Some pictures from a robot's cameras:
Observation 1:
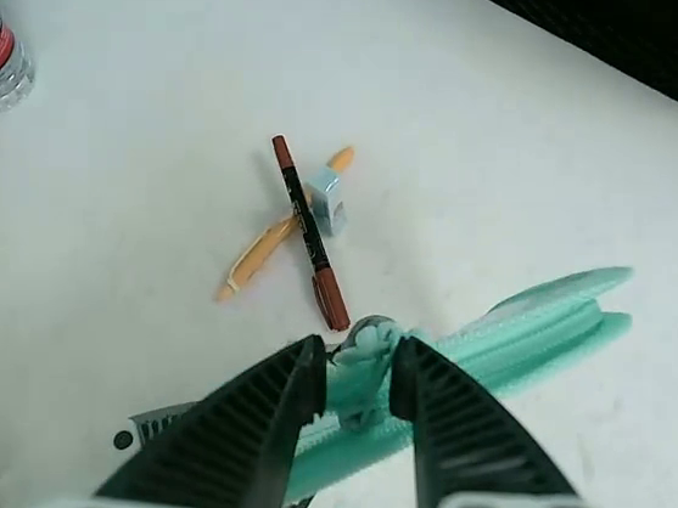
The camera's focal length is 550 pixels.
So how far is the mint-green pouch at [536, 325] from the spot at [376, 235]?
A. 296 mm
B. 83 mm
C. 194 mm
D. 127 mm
C
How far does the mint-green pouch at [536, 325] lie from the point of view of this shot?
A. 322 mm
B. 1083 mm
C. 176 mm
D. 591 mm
C
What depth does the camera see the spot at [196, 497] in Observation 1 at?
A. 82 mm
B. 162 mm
A
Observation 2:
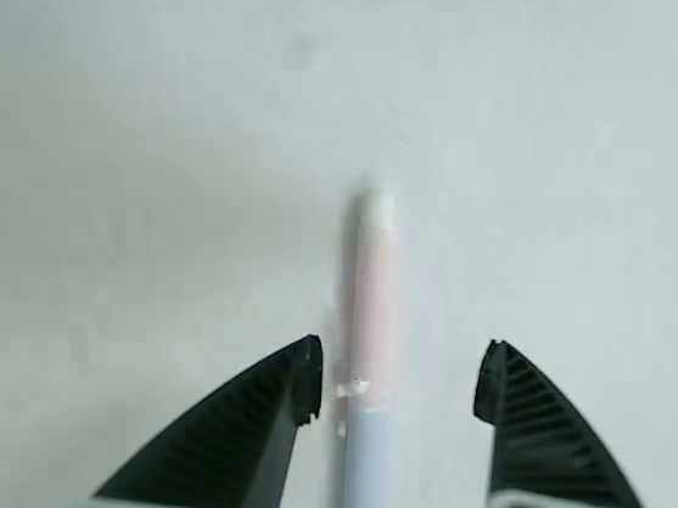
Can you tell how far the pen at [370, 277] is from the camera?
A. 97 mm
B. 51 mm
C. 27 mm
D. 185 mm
D
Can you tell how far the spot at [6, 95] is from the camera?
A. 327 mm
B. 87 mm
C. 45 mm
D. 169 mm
D
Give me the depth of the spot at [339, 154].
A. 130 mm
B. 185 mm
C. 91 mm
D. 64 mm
B
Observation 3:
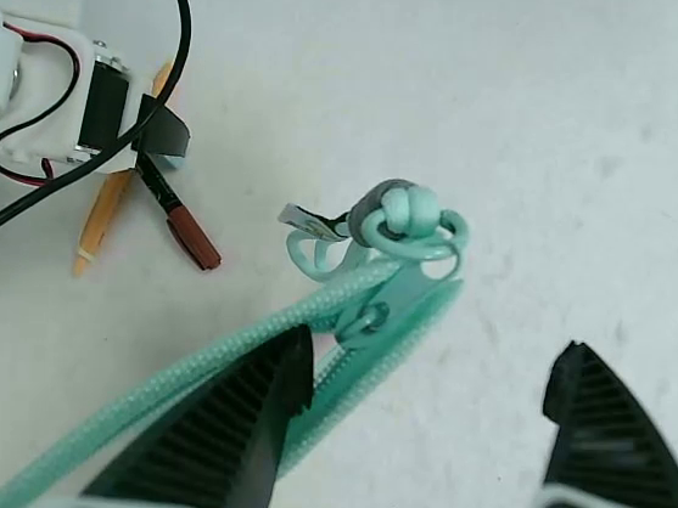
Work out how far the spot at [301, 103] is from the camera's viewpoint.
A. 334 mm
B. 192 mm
A
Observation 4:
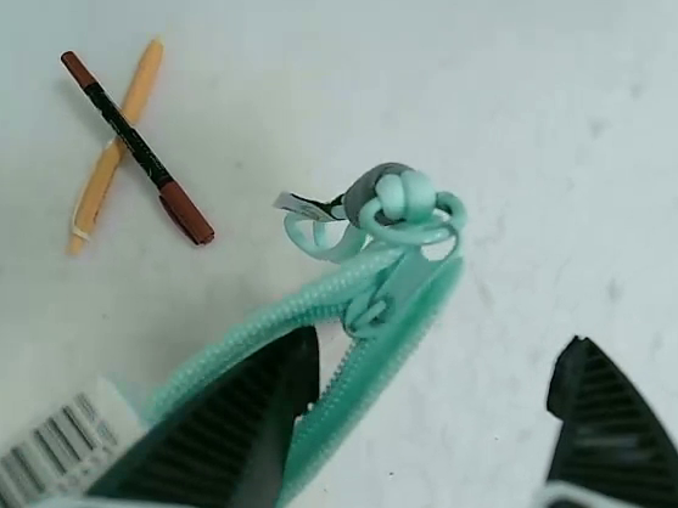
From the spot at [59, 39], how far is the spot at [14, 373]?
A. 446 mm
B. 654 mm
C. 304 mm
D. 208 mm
D
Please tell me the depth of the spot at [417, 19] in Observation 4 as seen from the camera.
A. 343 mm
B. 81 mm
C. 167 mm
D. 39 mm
A
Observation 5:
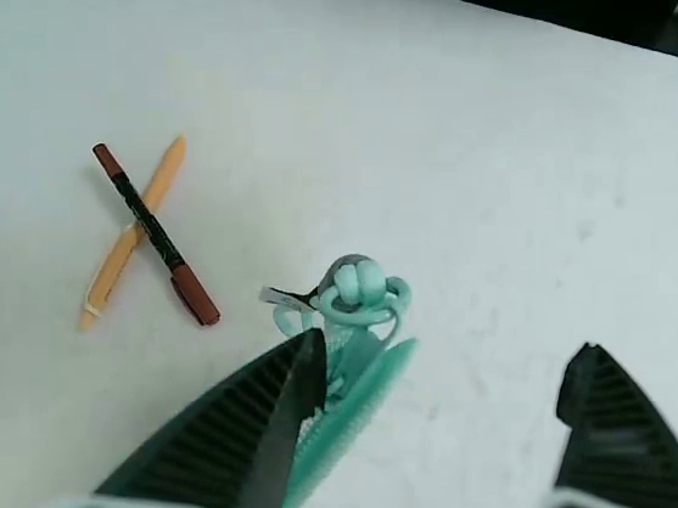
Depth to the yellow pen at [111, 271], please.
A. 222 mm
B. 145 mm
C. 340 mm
C
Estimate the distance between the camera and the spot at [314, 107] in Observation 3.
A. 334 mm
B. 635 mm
A
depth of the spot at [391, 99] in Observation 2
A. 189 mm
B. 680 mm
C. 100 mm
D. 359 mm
A
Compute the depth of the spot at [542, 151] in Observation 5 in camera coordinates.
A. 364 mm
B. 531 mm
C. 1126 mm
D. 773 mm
A
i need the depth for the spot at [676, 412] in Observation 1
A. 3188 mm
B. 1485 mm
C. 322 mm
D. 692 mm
C
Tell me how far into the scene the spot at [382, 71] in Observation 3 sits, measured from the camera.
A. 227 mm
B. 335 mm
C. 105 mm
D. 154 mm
B
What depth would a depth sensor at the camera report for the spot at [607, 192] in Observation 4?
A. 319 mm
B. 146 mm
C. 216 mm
A
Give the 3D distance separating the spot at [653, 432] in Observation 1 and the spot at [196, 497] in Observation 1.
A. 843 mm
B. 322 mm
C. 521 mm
B
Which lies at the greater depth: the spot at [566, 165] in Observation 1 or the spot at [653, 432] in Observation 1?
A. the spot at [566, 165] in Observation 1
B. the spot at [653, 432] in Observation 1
A
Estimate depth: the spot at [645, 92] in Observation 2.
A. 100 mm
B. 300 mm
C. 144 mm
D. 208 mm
D
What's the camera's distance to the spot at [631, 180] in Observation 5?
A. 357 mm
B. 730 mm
A
